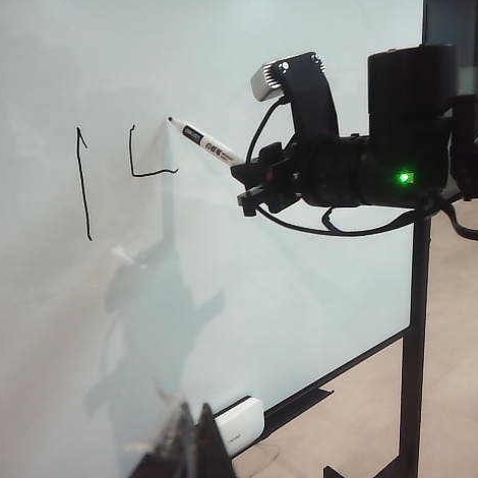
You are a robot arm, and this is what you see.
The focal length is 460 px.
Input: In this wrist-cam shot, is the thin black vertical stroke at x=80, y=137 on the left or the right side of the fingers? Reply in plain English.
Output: The side of the gripper that the thin black vertical stroke at x=80, y=137 is on is the left.
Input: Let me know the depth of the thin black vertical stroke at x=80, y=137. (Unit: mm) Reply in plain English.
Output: From the viewpoint of this photo, the thin black vertical stroke at x=80, y=137 is 475 millimetres away.
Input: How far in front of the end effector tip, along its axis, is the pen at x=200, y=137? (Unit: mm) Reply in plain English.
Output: Along the tool axis, the pen at x=200, y=137 sits beyond the tool tip by 422 millimetres.
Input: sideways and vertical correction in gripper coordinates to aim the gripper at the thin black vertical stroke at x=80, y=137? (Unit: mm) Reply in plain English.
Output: To line the gripper up with the thin black vertical stroke at x=80, y=137 in its own frame, it should move 156 millimetres to the left and 63 millimetres down.
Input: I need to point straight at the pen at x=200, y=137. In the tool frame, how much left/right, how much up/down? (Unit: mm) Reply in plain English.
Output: To center the pen at x=200, y=137 on the tool axis, the gripper moves 35 millimetres to the left and 70 millimetres down.
